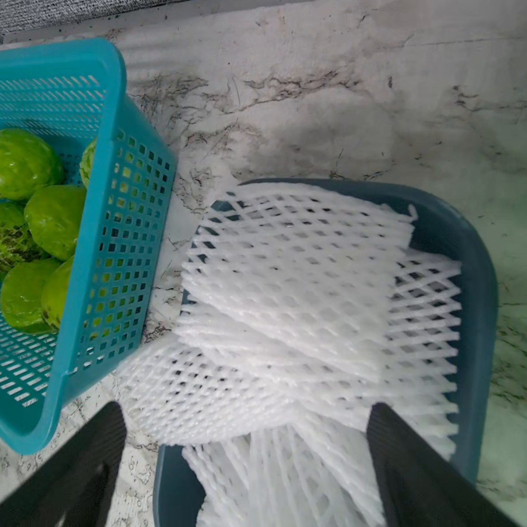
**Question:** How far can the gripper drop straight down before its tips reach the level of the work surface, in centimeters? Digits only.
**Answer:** 13.3

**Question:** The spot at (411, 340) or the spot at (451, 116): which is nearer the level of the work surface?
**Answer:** spot at (451, 116)

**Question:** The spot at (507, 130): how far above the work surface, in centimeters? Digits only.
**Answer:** 0.0

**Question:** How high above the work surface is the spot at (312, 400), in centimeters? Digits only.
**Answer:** 8.3

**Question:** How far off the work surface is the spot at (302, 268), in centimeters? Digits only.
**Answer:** 8.9

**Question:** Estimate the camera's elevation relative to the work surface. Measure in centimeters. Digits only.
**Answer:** 22.3

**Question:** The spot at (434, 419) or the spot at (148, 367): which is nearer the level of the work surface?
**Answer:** spot at (434, 419)

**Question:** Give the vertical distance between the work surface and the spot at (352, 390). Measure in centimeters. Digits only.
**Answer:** 8.0

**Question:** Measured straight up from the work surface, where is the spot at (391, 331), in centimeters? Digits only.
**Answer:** 7.9

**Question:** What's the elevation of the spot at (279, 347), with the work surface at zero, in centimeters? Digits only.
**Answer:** 8.8

